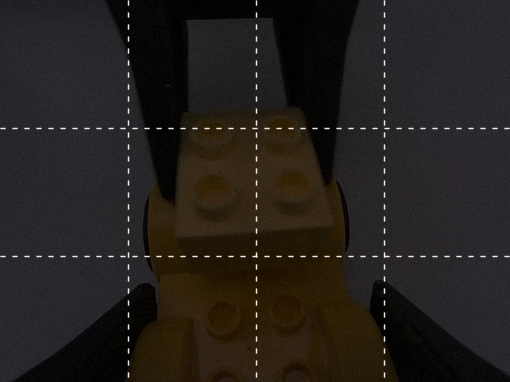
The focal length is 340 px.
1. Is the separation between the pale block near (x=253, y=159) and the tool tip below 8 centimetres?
yes
